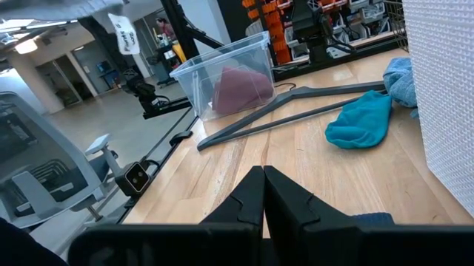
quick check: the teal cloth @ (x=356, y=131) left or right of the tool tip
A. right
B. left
A
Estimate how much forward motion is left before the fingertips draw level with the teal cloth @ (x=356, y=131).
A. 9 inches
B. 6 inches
A
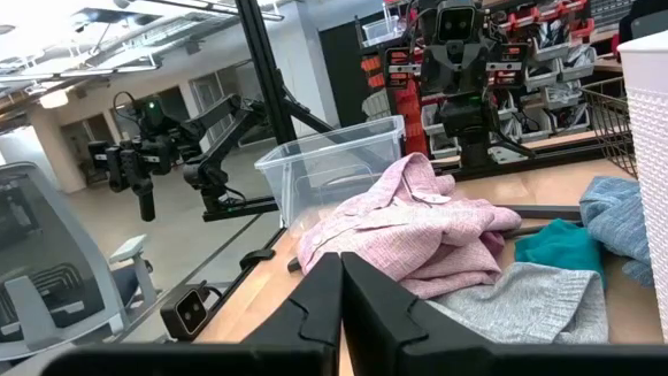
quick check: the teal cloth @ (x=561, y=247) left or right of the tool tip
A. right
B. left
A
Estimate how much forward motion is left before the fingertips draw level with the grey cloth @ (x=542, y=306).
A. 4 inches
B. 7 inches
B
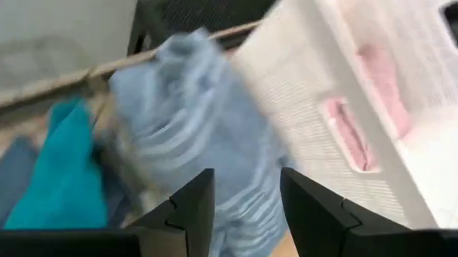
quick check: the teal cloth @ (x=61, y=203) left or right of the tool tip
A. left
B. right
A
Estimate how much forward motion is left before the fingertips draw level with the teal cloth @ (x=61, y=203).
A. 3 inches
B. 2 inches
A
